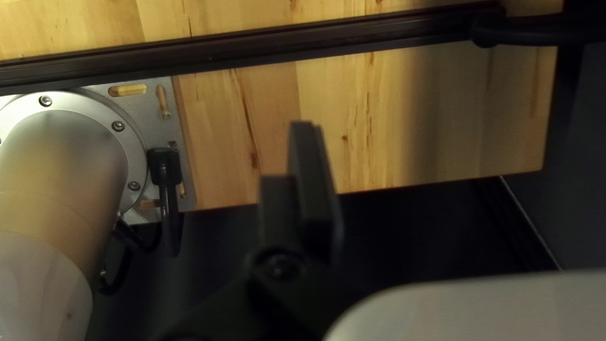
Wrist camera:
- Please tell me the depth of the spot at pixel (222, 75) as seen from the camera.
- Estimated at 17.9in.
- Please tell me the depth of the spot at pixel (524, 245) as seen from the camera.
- Estimated at 26.6in.
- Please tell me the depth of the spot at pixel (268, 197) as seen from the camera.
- Estimated at 5.1in.
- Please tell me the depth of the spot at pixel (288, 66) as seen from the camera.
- Estimated at 18.0in.
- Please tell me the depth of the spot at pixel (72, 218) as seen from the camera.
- Estimated at 14.1in.
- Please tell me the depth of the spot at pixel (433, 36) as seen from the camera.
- Estimated at 17.6in.
